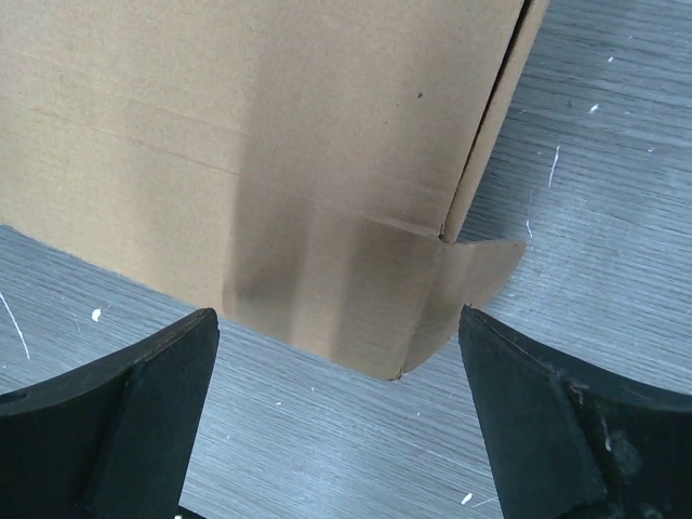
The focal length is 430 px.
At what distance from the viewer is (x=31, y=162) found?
15.7 cm

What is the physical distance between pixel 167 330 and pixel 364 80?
90 mm

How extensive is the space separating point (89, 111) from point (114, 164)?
0.063 ft

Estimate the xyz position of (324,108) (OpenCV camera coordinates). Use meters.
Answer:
(-0.004, -0.045, 0.123)

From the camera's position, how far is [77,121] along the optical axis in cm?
14.7

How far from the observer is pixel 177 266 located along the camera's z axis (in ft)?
0.493

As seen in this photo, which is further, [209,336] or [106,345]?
[106,345]

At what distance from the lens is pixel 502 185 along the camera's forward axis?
0.584 feet

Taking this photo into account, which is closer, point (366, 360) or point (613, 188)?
point (366, 360)

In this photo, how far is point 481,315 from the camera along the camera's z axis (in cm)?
13.2

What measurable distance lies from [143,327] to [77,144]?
0.127 metres

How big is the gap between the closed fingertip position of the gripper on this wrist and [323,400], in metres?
0.096

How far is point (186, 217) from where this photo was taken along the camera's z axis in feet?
0.471

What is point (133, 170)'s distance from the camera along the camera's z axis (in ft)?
0.478

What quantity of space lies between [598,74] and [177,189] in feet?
0.526

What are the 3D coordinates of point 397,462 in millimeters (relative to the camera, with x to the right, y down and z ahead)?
(31, 106, 226)

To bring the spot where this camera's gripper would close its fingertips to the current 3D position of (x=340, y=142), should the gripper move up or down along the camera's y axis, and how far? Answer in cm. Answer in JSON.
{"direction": "up", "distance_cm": 5.3}

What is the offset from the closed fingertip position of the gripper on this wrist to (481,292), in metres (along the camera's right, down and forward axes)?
(0.059, -0.007, 0.020)

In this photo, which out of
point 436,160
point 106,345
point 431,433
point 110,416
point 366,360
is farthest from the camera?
point 106,345

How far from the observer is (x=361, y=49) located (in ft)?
0.387

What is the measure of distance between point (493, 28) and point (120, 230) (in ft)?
0.451

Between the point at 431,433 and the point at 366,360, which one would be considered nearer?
the point at 366,360

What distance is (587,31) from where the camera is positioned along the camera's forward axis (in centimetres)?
15.7

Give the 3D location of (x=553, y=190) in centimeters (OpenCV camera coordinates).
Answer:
(8.8, -3.0, 17.4)

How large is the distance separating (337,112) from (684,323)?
167mm

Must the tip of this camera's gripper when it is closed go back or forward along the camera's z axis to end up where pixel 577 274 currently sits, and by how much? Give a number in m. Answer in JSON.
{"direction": "forward", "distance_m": 0.030}

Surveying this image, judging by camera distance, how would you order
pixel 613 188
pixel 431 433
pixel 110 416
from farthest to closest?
pixel 431 433, pixel 613 188, pixel 110 416
